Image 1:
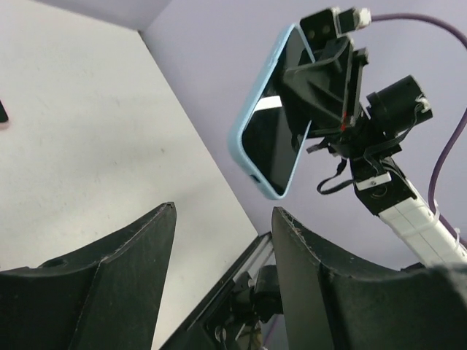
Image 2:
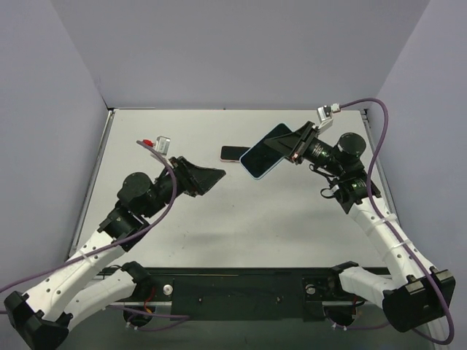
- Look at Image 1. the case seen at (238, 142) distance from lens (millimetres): 191
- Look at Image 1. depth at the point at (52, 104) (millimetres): 500
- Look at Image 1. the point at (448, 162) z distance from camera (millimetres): 685
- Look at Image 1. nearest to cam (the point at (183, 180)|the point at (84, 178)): point at (84, 178)
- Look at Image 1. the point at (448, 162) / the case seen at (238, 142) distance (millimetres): 716
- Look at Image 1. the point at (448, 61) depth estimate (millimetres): 635
